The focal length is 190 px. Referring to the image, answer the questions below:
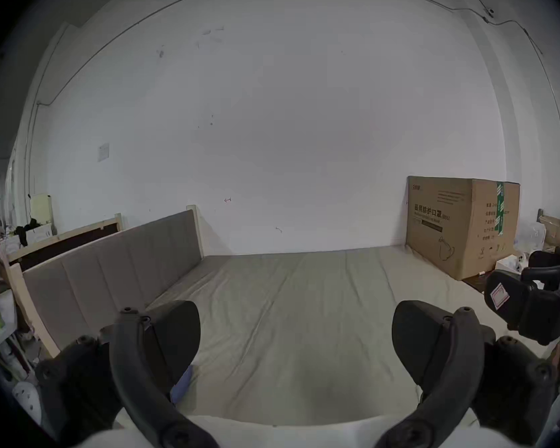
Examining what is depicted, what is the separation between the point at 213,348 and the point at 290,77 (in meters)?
1.51

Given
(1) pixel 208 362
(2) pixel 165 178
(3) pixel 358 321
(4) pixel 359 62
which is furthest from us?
(2) pixel 165 178

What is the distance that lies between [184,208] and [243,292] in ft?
2.76

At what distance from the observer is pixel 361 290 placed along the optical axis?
2.471 ft

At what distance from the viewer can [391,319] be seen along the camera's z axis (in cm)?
54.3

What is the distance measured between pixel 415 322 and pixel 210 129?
56.01 inches

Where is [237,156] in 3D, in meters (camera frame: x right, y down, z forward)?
(-0.288, -0.447, 1.199)

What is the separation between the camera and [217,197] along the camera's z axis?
1.28m

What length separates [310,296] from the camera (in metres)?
0.77

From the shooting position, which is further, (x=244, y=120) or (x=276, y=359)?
(x=244, y=120)

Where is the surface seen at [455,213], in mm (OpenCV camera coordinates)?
(864, -45, 670)

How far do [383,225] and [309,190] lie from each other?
1.922ft

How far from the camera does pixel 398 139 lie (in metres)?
1.05

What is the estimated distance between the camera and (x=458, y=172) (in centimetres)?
101.4

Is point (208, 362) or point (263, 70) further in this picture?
point (263, 70)

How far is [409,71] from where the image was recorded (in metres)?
0.89

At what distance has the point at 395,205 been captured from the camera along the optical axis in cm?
116.2

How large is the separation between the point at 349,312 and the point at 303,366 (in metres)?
0.29

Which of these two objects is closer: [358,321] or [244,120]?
[358,321]

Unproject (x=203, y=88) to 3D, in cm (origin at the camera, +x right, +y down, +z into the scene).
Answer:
(-58.6, -99.0, 110.0)

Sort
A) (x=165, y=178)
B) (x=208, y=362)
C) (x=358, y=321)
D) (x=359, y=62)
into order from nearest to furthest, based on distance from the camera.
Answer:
1. (x=208, y=362)
2. (x=358, y=321)
3. (x=359, y=62)
4. (x=165, y=178)

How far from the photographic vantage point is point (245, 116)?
1.13m

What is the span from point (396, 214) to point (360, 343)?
3.313ft
